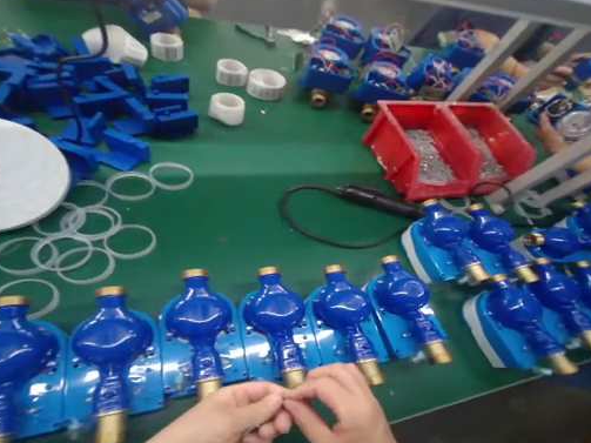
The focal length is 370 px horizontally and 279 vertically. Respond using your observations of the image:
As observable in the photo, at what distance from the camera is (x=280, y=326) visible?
1.445 ft

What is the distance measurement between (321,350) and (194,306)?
0.176 metres

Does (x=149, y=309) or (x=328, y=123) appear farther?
(x=328, y=123)

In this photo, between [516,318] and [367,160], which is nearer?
[516,318]

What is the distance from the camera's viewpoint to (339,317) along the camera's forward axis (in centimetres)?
46.7

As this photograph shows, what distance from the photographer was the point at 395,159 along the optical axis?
0.738m

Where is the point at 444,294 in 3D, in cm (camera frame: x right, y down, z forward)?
(26.2, 17.1, 64.0)

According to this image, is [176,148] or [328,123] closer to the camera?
[176,148]

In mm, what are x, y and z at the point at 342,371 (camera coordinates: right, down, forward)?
(40, 168, 308)

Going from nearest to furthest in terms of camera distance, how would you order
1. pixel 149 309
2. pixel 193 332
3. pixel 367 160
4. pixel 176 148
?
pixel 193 332 → pixel 149 309 → pixel 176 148 → pixel 367 160

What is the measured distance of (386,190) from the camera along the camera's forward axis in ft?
2.455

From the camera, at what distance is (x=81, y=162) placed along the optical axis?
566mm

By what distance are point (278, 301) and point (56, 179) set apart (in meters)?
0.371

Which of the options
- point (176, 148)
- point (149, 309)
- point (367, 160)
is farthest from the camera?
point (367, 160)

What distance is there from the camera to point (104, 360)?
0.378 meters

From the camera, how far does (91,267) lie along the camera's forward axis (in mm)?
518

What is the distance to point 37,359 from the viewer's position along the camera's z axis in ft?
1.214

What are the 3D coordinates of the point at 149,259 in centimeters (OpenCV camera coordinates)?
(-20.9, 7.5, 54.8)

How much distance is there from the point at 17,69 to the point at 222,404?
2.356 ft

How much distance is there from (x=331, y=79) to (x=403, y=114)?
7.41 inches

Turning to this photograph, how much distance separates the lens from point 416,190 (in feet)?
2.335

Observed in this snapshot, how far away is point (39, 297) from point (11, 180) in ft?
0.678

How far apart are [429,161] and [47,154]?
664 mm
